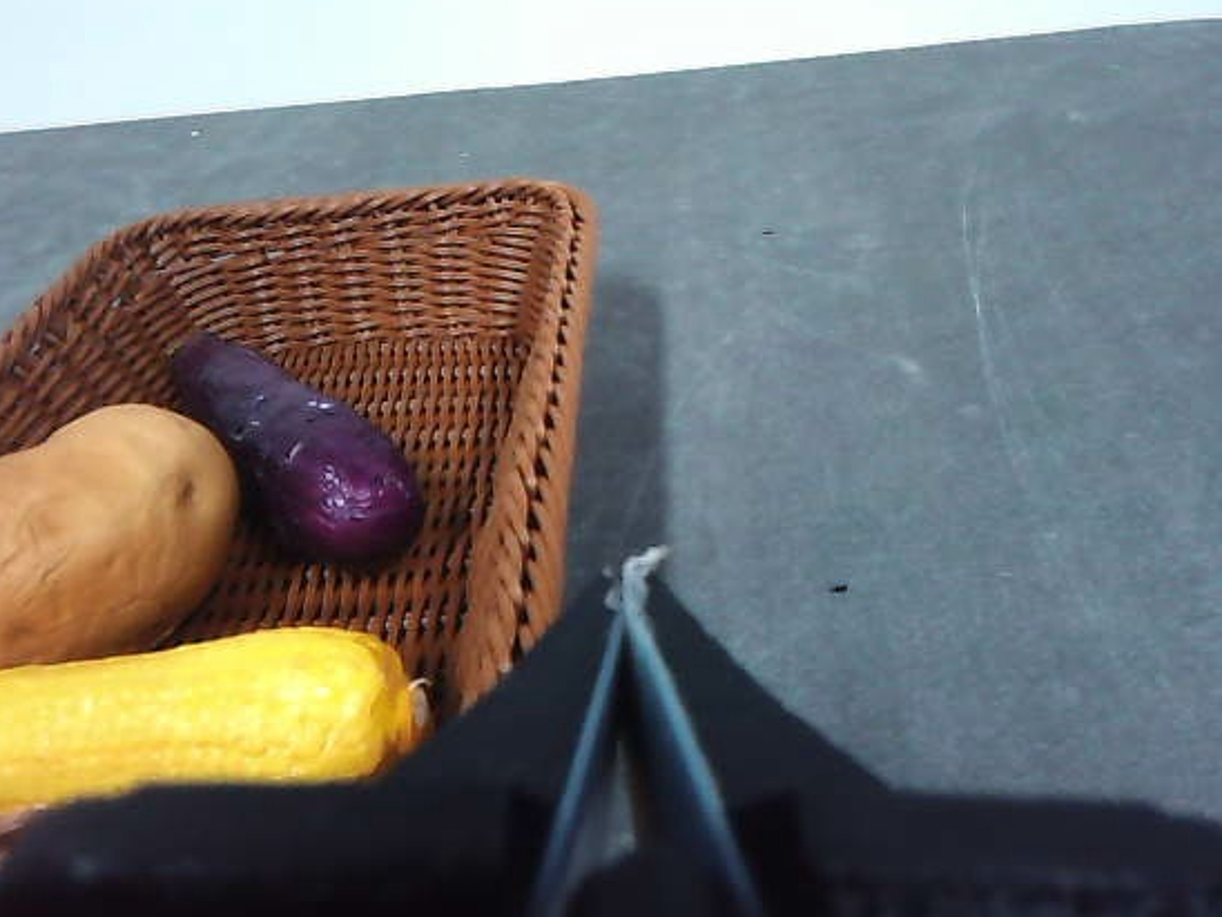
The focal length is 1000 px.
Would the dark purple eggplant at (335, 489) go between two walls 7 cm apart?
Yes
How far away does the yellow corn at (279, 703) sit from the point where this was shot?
20.5 cm
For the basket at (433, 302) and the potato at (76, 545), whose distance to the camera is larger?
The basket
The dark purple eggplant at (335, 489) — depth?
27.1 cm
